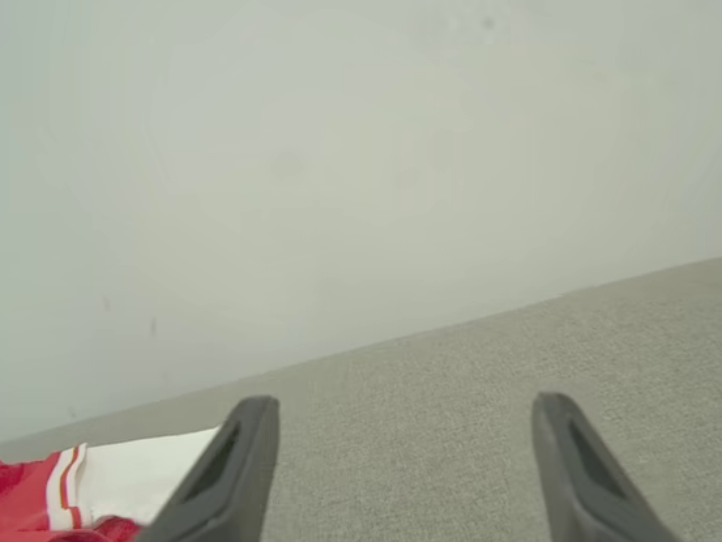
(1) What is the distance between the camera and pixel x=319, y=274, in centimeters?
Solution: 64.6 centimeters.
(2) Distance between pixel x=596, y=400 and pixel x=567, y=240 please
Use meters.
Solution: 0.331 meters.
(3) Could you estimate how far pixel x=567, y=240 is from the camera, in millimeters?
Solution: 643 millimeters.
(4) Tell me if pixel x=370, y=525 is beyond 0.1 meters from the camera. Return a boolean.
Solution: True
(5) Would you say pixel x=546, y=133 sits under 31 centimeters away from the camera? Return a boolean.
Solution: False
